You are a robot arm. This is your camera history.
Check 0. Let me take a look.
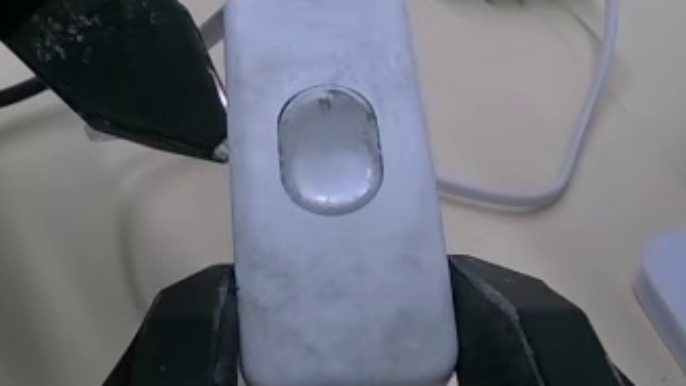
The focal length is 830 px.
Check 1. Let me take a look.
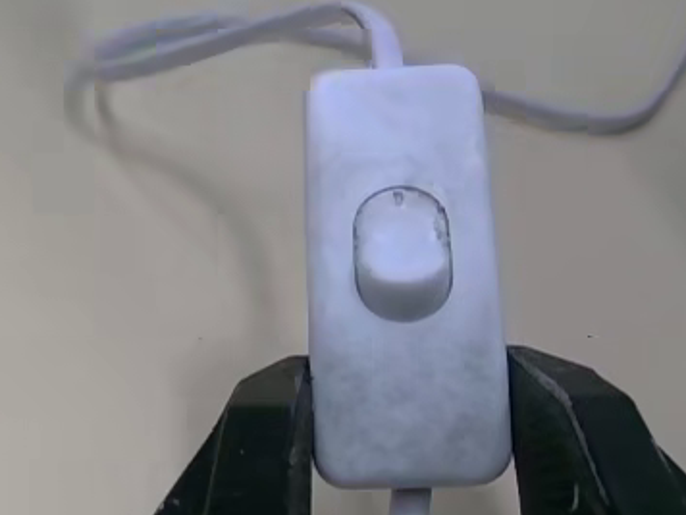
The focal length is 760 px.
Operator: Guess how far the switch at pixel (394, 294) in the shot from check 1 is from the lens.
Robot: I'd say 9.1 cm.
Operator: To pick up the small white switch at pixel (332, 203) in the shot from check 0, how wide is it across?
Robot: Around 1.2 cm across.
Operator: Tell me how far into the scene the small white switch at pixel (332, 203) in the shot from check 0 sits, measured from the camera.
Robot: 9.6 cm or so.
